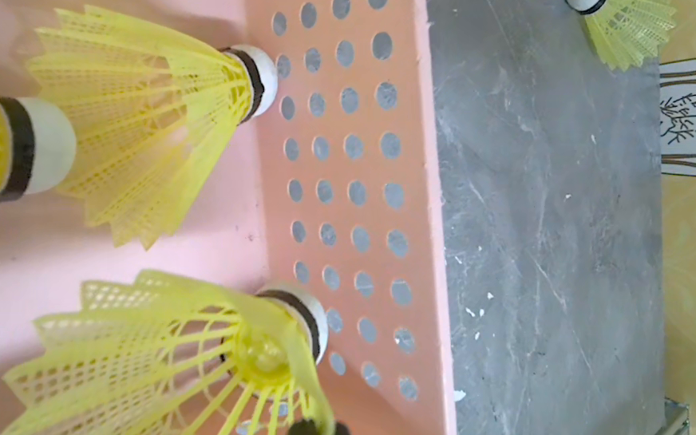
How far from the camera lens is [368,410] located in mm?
195

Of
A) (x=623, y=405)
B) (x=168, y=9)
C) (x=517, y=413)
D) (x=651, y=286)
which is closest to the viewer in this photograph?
(x=168, y=9)

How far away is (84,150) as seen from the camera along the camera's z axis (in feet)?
0.505

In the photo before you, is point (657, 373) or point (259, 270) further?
point (657, 373)

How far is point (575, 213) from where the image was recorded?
1.458 feet

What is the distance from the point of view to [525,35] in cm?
37.5

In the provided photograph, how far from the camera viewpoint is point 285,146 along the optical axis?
0.204 metres

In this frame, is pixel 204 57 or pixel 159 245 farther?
pixel 159 245

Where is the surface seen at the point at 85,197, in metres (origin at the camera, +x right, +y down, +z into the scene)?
(-0.083, -0.006, 0.162)

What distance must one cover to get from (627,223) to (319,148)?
0.433 meters

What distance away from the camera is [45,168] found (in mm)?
137

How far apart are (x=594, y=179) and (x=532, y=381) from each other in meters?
0.172

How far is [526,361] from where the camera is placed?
0.395 metres

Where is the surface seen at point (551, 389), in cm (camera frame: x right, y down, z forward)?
(14.6, 11.4, 42.2)

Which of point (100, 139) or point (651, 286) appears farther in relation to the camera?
point (651, 286)

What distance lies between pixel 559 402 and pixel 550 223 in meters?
0.127

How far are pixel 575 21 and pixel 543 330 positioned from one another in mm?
229

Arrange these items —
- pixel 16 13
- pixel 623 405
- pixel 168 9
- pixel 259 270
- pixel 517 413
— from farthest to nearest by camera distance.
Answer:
pixel 623 405 → pixel 517 413 → pixel 259 270 → pixel 168 9 → pixel 16 13

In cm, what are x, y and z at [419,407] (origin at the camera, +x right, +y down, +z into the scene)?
(2.2, 5.6, 18.3)

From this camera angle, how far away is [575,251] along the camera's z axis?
44.7cm

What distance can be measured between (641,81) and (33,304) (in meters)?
0.569

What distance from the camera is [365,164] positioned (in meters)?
0.180

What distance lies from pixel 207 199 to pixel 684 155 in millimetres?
624
